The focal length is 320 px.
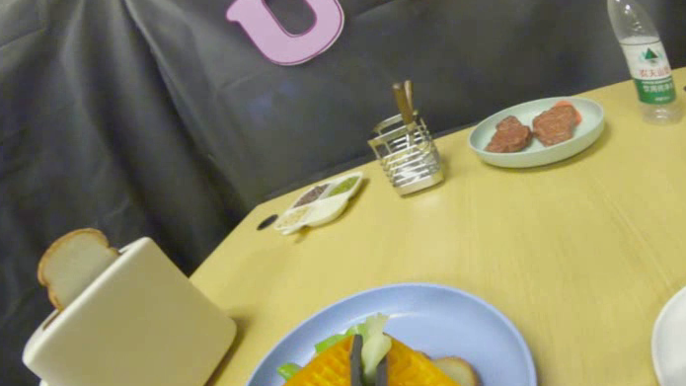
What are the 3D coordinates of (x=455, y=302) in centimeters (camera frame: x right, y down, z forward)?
(7.9, 8.8, 20.6)

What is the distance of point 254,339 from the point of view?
32.8 centimetres

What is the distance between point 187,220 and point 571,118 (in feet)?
3.203

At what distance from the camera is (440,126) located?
0.742 metres

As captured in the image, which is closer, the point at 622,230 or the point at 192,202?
the point at 622,230

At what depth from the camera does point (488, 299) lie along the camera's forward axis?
0.221 meters

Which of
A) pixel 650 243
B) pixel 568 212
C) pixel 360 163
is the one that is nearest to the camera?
pixel 650 243

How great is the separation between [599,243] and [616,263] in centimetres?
3.1

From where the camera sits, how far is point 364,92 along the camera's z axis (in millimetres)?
766

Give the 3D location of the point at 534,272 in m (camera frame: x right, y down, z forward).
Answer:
(0.152, 0.072, 0.218)

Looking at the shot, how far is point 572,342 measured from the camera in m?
0.144

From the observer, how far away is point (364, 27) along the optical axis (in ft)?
2.230

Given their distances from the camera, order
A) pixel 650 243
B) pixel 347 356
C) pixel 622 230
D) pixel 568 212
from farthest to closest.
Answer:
pixel 568 212, pixel 622 230, pixel 650 243, pixel 347 356

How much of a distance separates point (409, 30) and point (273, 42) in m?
0.362

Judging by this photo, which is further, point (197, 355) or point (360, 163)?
point (360, 163)

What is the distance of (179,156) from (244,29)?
47.3 cm

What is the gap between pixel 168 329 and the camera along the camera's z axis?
0.869 ft

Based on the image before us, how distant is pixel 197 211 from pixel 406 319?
2.783 ft

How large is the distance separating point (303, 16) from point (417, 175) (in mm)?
596

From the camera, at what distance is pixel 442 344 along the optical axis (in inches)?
7.50

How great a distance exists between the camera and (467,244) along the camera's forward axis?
0.983 ft

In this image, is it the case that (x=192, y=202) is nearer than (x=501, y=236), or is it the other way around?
(x=501, y=236)

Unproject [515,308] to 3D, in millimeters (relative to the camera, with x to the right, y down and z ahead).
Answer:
(125, 96, 198)
